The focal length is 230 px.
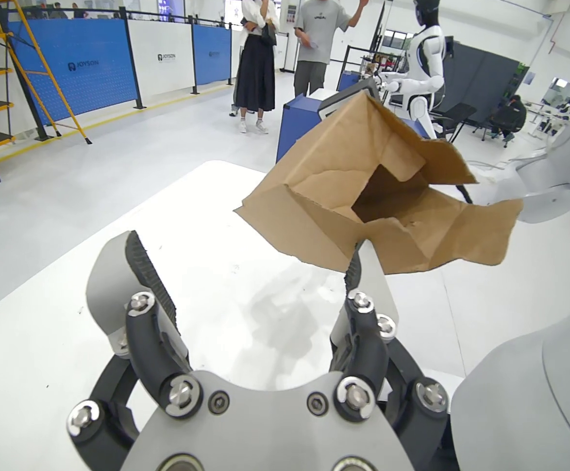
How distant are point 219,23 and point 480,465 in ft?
18.980

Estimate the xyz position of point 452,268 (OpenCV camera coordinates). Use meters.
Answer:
(1.149, 0.223, 1.641)

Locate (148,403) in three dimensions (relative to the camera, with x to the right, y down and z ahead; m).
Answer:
(-0.172, 0.212, 0.265)

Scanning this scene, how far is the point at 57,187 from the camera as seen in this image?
1.562 m

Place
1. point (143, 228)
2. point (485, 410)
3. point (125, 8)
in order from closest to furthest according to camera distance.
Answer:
point (485, 410) → point (143, 228) → point (125, 8)

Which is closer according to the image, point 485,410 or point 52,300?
point 485,410

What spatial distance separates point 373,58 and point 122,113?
3768 millimetres

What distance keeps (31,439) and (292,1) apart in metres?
7.616

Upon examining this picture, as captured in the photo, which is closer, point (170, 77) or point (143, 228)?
point (143, 228)

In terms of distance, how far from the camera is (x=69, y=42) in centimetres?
201.1

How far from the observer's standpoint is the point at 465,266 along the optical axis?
167.8 centimetres

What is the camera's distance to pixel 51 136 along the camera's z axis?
6.919ft

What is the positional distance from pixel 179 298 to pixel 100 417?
1.178 ft

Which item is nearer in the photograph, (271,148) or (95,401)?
(95,401)

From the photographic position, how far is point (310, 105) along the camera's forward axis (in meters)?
1.099

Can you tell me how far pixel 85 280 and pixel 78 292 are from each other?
26mm

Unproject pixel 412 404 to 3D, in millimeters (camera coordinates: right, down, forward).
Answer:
(38, 51, 69)

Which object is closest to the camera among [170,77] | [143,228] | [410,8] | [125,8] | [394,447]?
[394,447]

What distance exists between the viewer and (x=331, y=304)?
43.6 centimetres

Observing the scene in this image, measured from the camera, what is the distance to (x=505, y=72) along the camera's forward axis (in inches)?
170.17

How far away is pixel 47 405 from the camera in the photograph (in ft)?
0.773

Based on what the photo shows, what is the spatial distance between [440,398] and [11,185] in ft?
8.463

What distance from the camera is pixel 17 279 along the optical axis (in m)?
0.980
